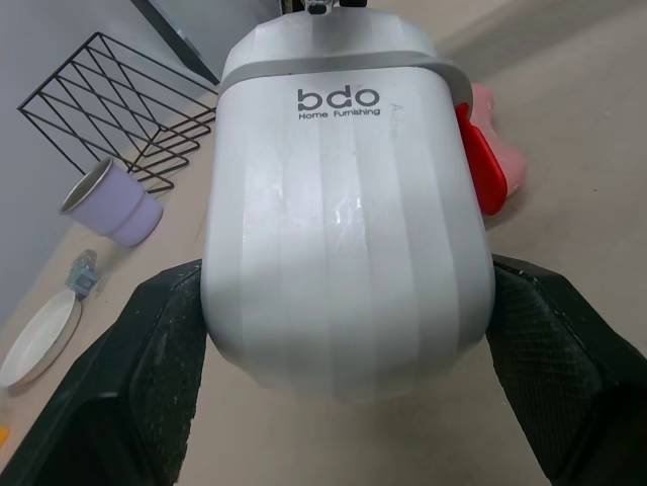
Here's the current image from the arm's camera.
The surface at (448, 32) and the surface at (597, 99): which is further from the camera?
The surface at (448, 32).
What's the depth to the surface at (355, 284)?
7.6 cm.
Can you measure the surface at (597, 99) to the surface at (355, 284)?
18.9 cm.
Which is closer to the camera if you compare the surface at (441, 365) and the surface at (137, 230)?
The surface at (441, 365).
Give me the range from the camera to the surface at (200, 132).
53.9 cm.
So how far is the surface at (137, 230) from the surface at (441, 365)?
40.7 cm.
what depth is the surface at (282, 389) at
8.8 cm.
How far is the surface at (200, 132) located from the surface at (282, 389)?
51.2 cm.
